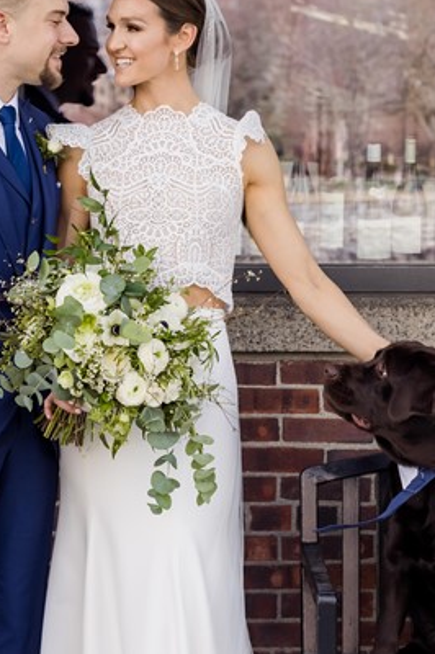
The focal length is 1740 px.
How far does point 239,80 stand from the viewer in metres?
8.46

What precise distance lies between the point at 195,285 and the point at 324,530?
693 mm

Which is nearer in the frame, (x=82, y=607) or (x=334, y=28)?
(x=82, y=607)

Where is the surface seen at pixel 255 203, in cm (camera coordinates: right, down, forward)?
(9, -30, 422)

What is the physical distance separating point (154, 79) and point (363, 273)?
3.64 ft

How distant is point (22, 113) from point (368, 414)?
108 cm

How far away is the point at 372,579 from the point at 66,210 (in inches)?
58.0

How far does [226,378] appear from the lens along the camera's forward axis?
418cm

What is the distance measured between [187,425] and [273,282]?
122 centimetres

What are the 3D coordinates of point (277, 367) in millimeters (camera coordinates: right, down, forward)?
(164, 109, 4786)

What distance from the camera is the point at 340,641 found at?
180 inches

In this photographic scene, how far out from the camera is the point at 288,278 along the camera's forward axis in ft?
13.8

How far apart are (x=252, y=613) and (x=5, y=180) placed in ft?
5.22

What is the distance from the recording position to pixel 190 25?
411 cm

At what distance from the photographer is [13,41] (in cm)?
386

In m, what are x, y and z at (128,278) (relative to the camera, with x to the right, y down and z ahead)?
(-0.19, -0.10, 3.70)

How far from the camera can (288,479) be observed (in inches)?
190

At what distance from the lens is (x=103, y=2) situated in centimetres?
794

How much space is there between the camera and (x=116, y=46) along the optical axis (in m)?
4.05

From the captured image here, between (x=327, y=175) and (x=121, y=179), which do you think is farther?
(x=327, y=175)
